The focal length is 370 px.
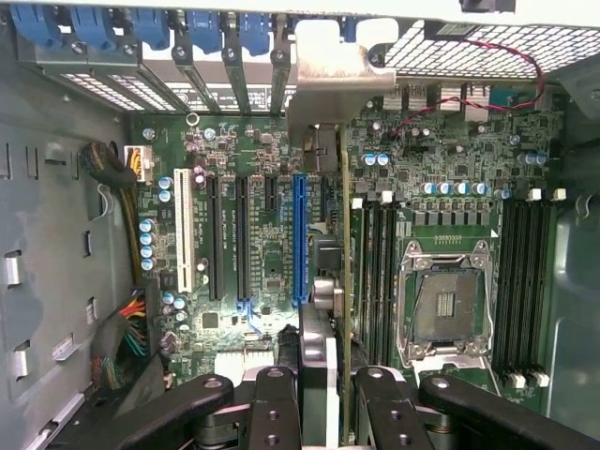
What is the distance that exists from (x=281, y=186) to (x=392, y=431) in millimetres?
208

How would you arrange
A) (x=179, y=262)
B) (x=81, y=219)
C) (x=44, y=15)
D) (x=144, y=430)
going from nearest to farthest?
(x=144, y=430), (x=44, y=15), (x=81, y=219), (x=179, y=262)

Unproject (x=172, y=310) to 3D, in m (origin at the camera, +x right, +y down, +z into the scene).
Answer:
(-0.093, 0.060, 0.270)

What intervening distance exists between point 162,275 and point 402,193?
0.590ft

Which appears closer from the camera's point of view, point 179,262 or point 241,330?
point 179,262

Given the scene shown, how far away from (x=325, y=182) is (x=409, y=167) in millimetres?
64

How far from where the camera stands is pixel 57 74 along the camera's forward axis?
15.9 centimetres

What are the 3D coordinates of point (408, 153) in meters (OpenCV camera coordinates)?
(0.081, -0.056, 0.273)

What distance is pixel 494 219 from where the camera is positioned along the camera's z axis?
28.7 centimetres

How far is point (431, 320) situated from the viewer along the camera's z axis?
0.289 m

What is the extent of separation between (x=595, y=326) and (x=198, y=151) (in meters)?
0.309

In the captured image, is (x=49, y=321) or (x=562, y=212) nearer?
(x=49, y=321)

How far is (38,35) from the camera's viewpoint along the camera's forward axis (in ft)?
0.452

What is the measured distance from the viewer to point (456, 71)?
224 millimetres

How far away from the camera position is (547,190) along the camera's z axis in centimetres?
27.3

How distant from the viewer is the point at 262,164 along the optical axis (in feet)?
0.872

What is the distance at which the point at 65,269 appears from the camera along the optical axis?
0.183 m

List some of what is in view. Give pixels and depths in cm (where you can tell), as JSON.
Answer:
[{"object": "open CPU socket", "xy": [449, 304], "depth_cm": 28.9}, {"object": "gpu", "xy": [325, 234]}]
